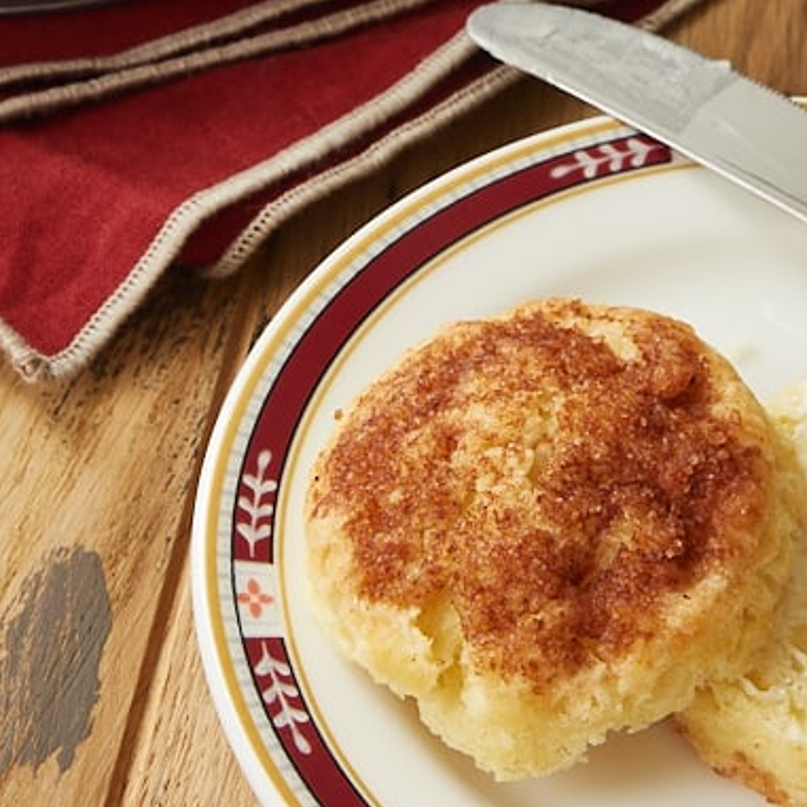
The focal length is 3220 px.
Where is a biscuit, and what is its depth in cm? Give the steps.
Pixel: (551, 528)
Opposite edges: (327, 625), (767, 431)
Span in pixels = √((767 − 327)² + (625 − 431)²) = 481 px
Real span ≈ 6.8 cm
Distance = focal length × real span / span in pixels = 3220 × 6.8 / 481 = 45.5 cm
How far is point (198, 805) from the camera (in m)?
0.485
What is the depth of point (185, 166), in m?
0.581
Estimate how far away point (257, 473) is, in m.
0.484
